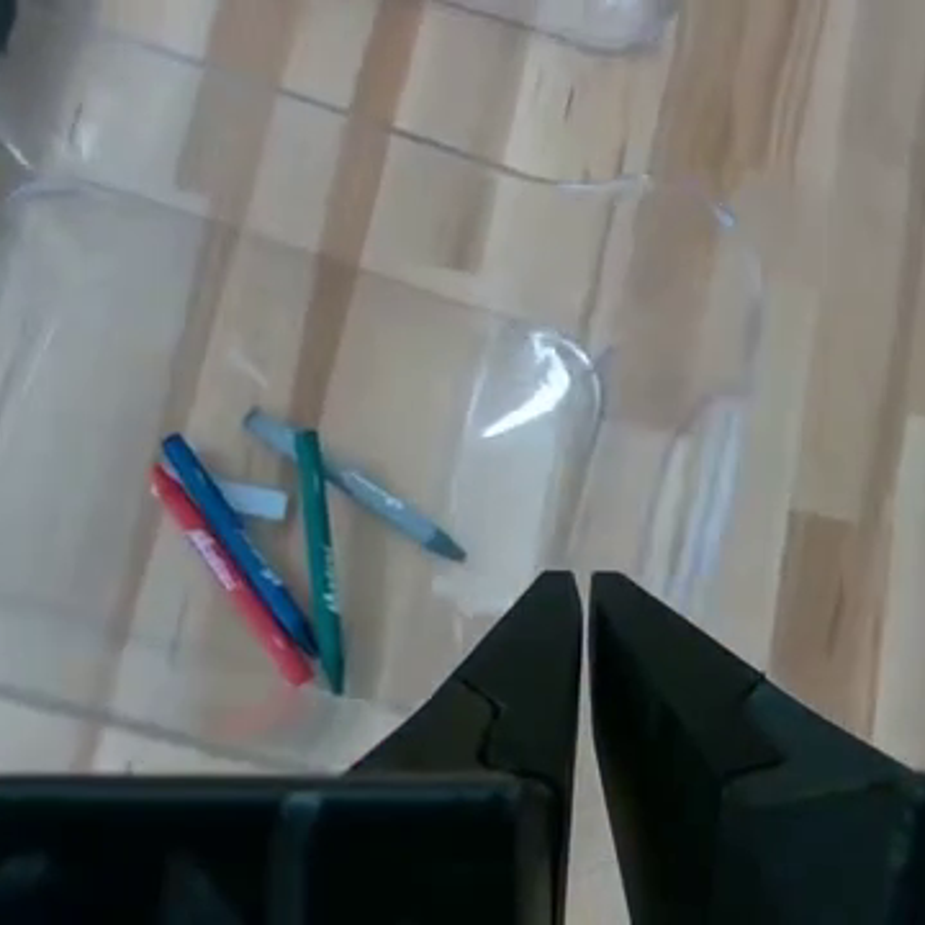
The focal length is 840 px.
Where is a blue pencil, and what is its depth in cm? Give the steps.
Pixel: (186, 463)
Endpoints: (166, 437), (315, 656)
Apparent size = √((315 - 166)² + (656 - 437)²) = 265 px
Actual size ≈ 8.8 cm
Distance from the camera = focal length · actual size / apparent size = 840 · 8.8 / 265 = 27.9 cm
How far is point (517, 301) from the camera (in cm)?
31.2
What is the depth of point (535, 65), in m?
0.33
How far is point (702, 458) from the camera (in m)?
0.32
